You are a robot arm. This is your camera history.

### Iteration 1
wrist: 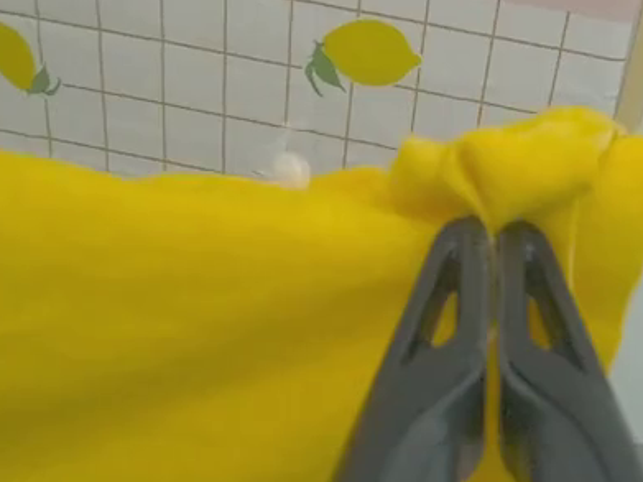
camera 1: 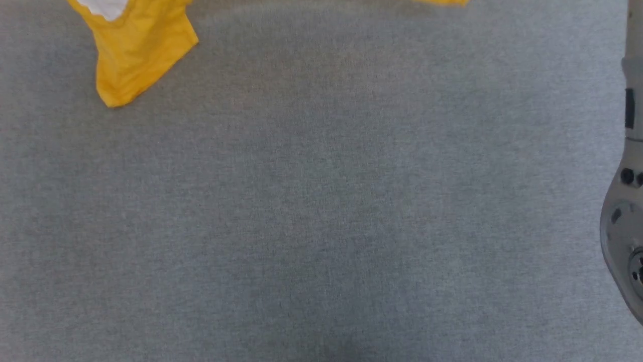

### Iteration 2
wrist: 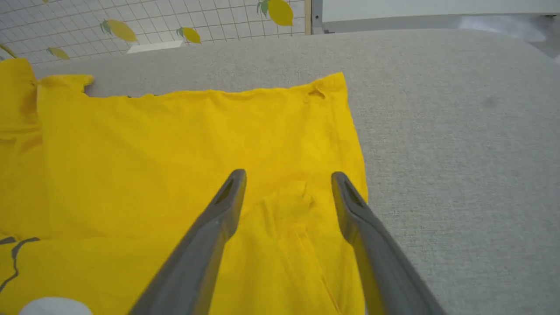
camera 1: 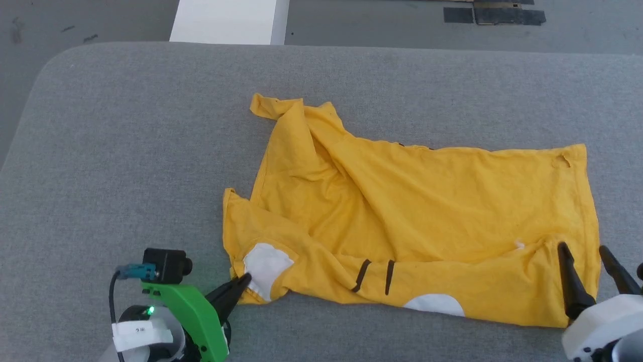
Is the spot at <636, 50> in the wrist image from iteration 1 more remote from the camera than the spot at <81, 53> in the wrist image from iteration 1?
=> no

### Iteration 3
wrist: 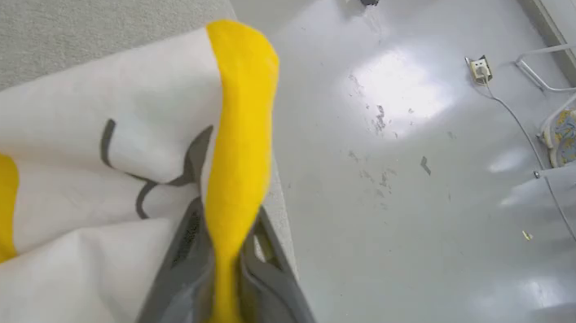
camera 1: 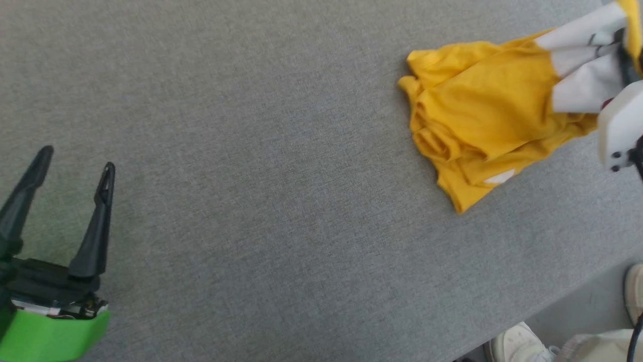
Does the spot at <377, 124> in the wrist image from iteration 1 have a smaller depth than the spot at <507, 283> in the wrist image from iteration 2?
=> no
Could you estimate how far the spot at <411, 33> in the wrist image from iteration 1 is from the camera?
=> ~56.2 centimeters
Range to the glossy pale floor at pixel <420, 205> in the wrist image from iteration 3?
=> ~122.9 centimeters
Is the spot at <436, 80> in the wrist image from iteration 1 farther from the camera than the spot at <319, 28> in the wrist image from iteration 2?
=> no
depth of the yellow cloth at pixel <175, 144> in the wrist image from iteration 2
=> ~19.7 centimeters
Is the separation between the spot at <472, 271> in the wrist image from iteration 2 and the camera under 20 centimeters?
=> yes
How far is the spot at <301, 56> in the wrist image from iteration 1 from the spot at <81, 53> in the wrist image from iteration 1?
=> ~16.7 centimeters
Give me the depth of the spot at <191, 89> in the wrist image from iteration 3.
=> ~8.6 centimeters
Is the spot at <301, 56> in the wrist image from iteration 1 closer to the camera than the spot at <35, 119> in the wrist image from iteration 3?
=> no
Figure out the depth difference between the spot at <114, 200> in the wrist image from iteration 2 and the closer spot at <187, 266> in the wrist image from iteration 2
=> ~10.8 centimeters
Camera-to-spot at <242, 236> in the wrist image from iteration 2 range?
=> ~13.4 centimeters
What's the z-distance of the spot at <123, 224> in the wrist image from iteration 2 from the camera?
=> ~15.8 centimeters
